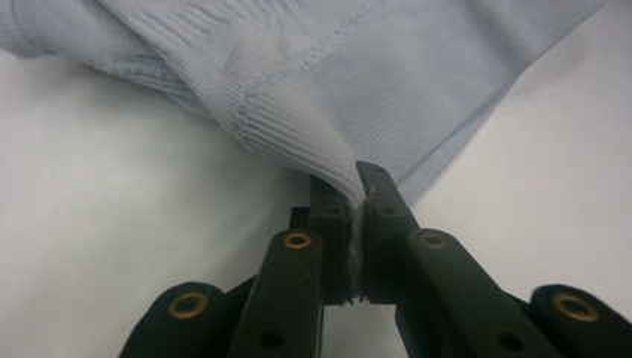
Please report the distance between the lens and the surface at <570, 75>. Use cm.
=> 14.5
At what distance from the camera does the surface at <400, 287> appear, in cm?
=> 7.8
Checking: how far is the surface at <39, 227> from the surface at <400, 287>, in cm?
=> 11.8
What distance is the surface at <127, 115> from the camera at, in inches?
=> 4.9
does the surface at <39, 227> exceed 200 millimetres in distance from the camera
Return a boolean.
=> False
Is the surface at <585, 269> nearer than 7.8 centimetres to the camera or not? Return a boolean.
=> False
